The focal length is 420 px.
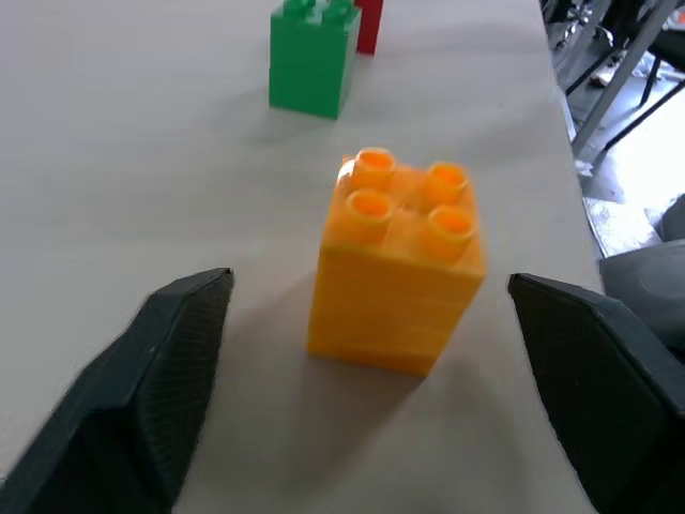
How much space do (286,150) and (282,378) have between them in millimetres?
103

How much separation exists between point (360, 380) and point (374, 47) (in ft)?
0.684

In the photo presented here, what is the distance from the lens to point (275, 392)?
9.6 cm

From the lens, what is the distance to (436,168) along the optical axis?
9.3cm

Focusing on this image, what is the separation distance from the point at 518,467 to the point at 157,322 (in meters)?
0.075

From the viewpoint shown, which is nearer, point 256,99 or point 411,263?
point 411,263

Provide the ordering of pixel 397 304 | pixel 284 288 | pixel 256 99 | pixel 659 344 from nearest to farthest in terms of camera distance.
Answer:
1. pixel 659 344
2. pixel 397 304
3. pixel 284 288
4. pixel 256 99

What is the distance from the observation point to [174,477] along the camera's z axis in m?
0.065

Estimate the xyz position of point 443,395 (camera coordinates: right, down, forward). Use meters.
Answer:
(0.024, 0.032, 0.099)

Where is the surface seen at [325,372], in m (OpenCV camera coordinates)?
(-0.004, 0.027, 0.102)

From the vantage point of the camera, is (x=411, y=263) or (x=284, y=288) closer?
(x=411, y=263)

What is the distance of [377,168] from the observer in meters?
0.090

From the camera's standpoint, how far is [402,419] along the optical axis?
0.095 meters

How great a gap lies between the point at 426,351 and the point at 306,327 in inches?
1.25

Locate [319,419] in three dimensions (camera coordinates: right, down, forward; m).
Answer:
(-0.005, 0.036, 0.093)

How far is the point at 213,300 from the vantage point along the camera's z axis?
86 mm

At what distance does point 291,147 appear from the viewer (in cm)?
17.4

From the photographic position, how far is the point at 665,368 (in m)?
0.060

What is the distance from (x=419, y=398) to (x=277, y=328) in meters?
0.039

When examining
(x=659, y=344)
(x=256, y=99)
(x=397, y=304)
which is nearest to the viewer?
(x=659, y=344)

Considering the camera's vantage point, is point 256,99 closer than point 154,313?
No

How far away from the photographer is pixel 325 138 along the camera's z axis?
0.596 feet

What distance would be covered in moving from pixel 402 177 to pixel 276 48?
4.43 inches
